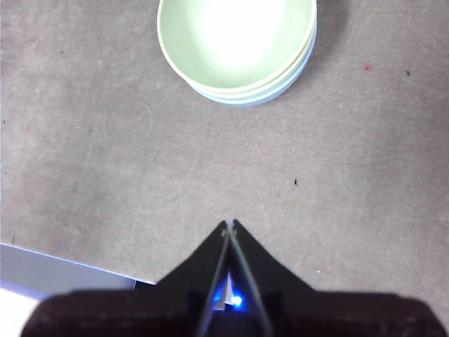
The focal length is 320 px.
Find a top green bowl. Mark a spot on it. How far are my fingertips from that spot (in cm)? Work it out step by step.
Where the fingertips would meet: at (229, 228), depth ≈ 13.4 cm
Top green bowl: at (226, 45), depth ≈ 35.9 cm
Ahead = object depth - fingertip depth = 35.9 - 13.4 = 22.5 cm
Right of the fingertips ≈ -0.3 cm
Down from the fingertips ≈ -16.3 cm
Total distance = sqrt(ahead^2 + right^2 + down^2) = sqrt(22.5^2 + (-0.3)^2 + (-16.3)^2) = 27.8 cm
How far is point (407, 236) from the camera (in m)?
0.285
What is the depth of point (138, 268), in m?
0.346
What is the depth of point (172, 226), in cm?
34.4
